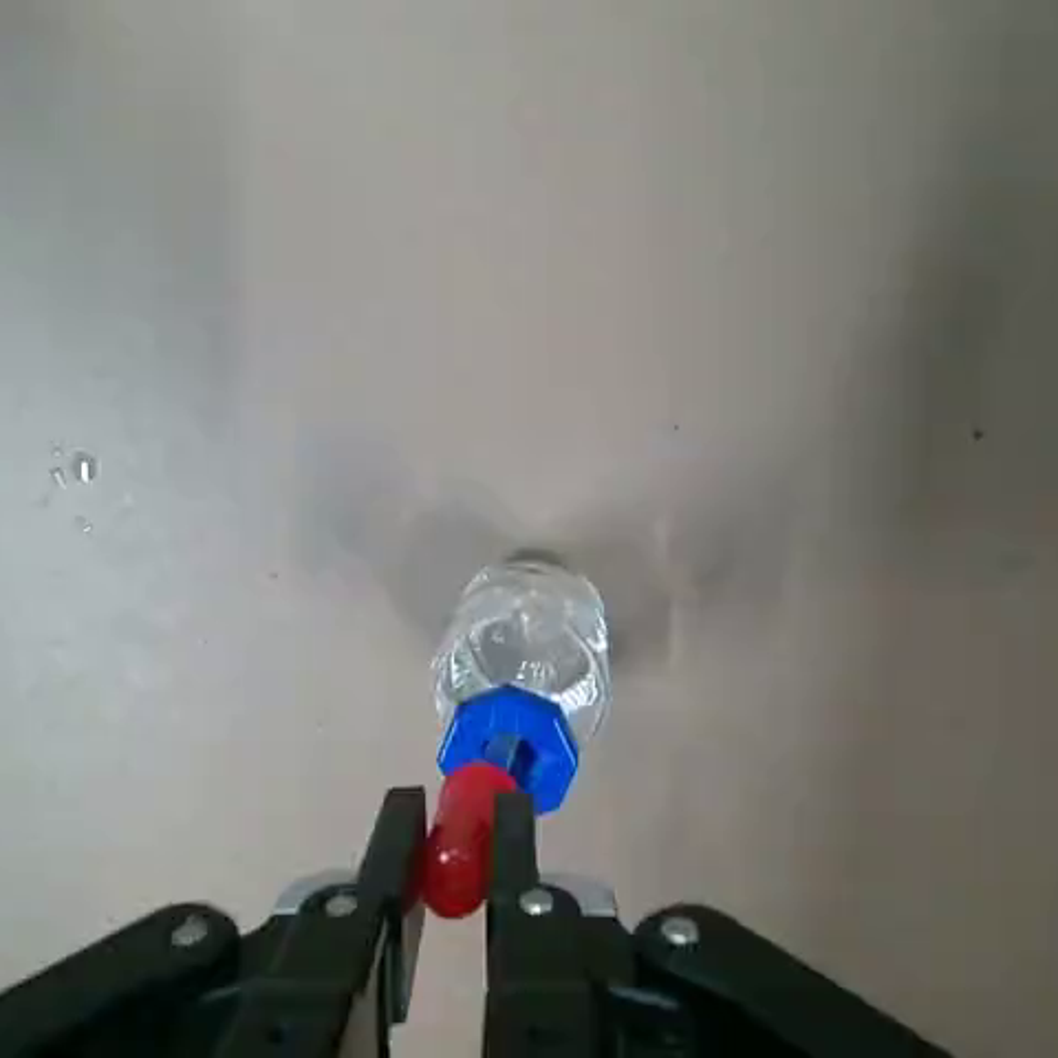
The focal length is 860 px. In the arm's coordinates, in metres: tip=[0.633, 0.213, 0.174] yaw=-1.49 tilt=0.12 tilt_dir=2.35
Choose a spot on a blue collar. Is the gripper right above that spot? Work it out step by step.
Blue collar: pixel (512, 746)
Going straight down, the gripper lands at: (499, 700)
Offset right in the picture ≈ 0.004 m
Offset up in the picture ≈ -0.010 m
Picture right, in the arm's axes = (cos(yaw), sin(yaw)) = (cos(-1.49), sin(-1.49)) = (0.081, -0.997)
Picture up, in the arm's axes = (-sin(yaw), cos(yaw)) = (0.997, 0.081)
Move = offset right × picture right + offset up × picture up = 0.004 × (0.081, -0.997) + (-0.010) × (0.997, 0.081) = (-0.010, -0.005) m
New position = tip + move = (0.633, 0.213) + (-0.010, -0.005) = (0.623, 0.208) m
Length of the move = √((-0.010)² + (-0.005)²) = 0.011 m
Lined up (within 0.02 m)? 0.011 < 0.02, so yes
